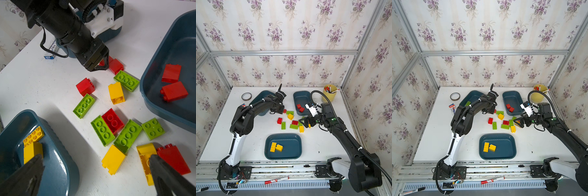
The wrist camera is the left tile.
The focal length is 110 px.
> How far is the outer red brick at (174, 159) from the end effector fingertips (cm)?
Close to 16.3 cm.
